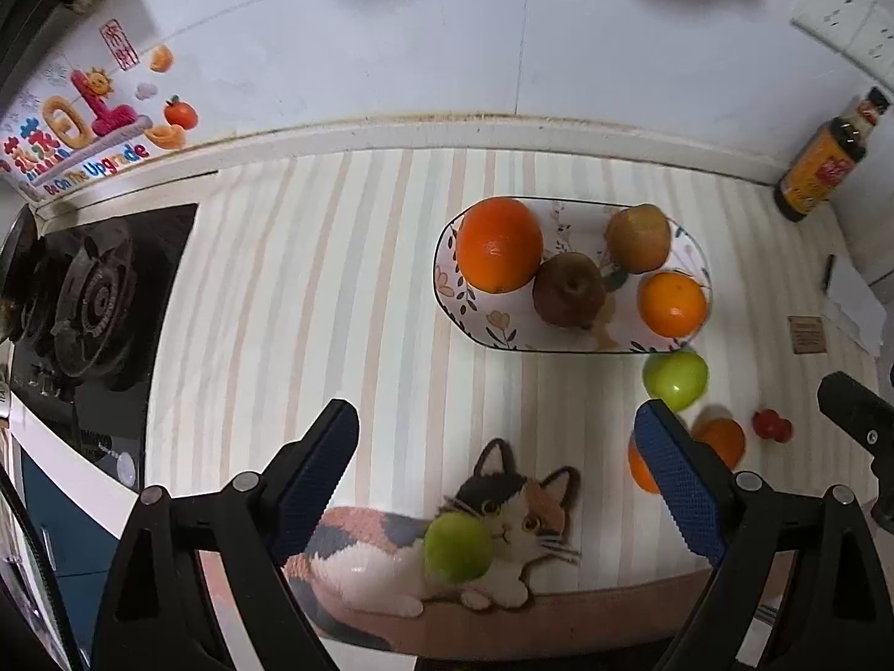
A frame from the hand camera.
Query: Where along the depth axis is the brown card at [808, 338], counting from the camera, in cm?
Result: Estimated at 35.3 cm.
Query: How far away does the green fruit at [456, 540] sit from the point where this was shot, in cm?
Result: That's 24.3 cm.
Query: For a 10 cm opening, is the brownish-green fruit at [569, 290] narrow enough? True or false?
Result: True
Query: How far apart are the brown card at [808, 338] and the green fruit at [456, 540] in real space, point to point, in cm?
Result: About 45.8 cm apart.
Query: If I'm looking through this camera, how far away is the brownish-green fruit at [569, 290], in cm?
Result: 30.0 cm from the camera.
